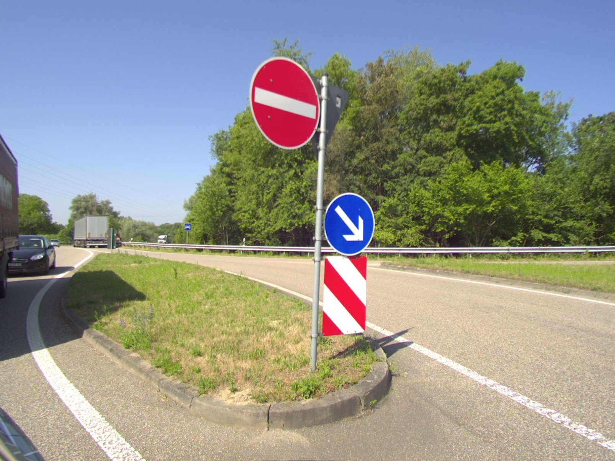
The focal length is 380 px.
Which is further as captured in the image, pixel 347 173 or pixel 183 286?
pixel 347 173

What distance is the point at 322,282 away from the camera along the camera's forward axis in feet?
35.8

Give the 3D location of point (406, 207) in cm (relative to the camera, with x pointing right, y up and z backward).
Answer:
(846, 189, -3278)

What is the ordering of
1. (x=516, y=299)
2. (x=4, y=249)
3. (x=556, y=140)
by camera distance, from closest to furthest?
(x=516, y=299), (x=4, y=249), (x=556, y=140)

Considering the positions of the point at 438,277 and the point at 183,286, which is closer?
the point at 183,286

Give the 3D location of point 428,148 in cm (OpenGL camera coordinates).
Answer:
(1229, 808, -3906)

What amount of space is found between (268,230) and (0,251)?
79.5 feet

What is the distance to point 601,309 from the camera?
712 centimetres

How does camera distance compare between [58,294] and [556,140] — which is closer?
[58,294]

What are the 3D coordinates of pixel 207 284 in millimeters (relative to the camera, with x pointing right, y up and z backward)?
(-2541, -1345, -9719)

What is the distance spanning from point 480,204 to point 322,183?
12.6 m

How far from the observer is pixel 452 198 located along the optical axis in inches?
1142

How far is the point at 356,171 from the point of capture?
122 ft

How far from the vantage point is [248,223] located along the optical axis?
131ft

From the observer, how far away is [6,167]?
927cm

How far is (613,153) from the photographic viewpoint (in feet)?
88.2

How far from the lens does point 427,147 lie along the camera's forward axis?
3442 centimetres

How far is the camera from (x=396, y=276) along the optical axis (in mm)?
12988

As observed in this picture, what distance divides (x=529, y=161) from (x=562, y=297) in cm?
4162

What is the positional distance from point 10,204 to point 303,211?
22306 mm

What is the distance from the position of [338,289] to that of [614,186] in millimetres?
28505

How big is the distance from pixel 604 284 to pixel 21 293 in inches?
558

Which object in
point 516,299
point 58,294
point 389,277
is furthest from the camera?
point 389,277
